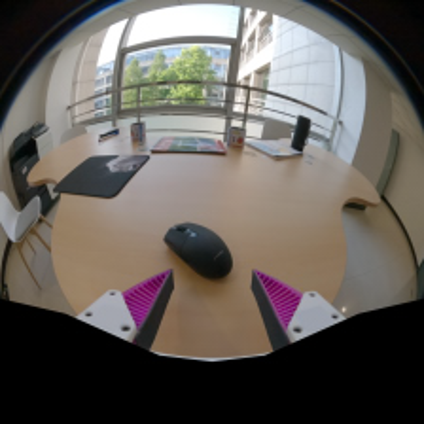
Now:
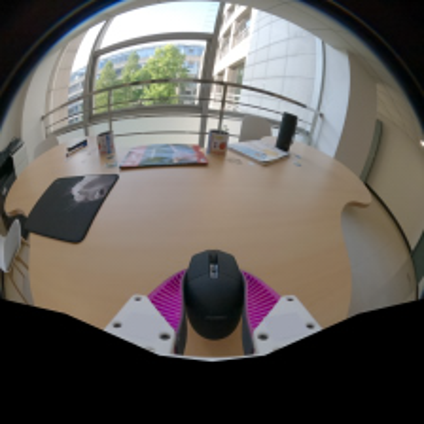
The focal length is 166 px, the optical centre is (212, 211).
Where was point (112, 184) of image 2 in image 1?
[144, 161]
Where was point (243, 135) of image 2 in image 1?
[263, 137]
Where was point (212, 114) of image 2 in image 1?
[237, 116]
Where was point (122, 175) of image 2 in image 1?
[152, 156]
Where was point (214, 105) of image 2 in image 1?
[240, 108]
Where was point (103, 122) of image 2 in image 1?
[131, 117]
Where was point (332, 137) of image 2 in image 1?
[350, 145]
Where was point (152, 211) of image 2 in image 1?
[176, 180]
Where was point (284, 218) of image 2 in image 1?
[286, 197]
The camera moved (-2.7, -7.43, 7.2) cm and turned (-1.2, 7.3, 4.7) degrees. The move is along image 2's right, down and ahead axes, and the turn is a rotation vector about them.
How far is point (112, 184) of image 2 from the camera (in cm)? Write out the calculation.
Match in image 1: (144, 161)
Lens distortion: too large to triangulate
Estimated depth ≈ 36.8 cm
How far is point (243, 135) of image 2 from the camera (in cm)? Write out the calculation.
Match in image 1: (263, 137)
Lens distortion: too large to triangulate
Estimated depth ≈ 138.8 cm
